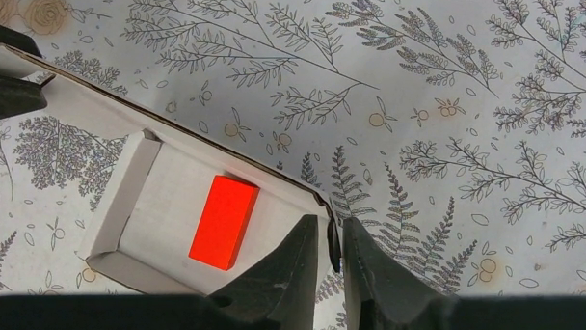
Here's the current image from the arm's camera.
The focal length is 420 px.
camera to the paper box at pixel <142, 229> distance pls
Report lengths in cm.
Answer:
The camera sees the paper box at pixel <142, 229> at a depth of 25.3 cm.
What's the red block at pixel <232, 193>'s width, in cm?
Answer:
From the image, the width of the red block at pixel <232, 193> is estimated at 2.7 cm.
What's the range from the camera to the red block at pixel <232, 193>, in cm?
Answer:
Measured from the camera, the red block at pixel <232, 193> is 23.8 cm away.
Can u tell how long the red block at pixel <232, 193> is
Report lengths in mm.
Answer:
The longest measurement of the red block at pixel <232, 193> is around 51 mm.
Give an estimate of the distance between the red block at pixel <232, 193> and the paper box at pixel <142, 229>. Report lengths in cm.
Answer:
As the crow flies, the red block at pixel <232, 193> to the paper box at pixel <142, 229> is 6.5 cm.
